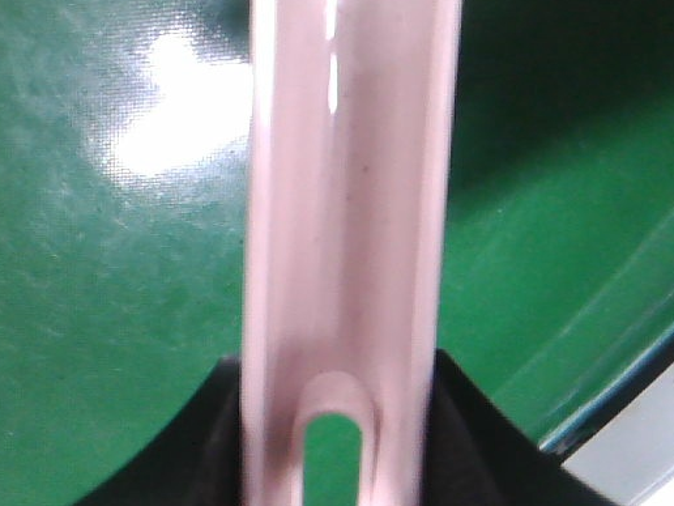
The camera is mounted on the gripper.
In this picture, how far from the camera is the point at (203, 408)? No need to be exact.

About 9 cm

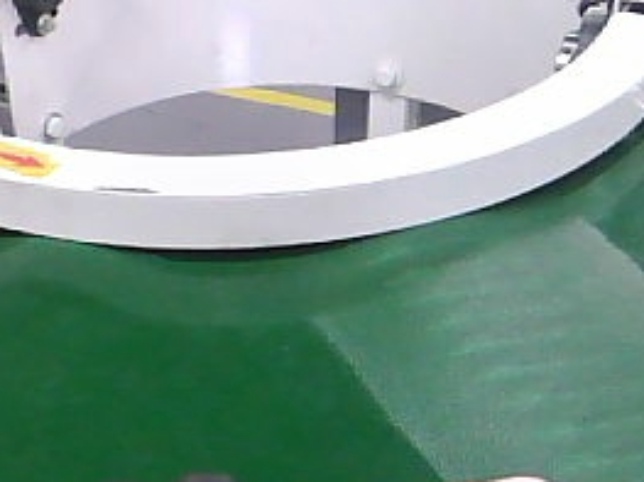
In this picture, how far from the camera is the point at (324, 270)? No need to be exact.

About 59 cm

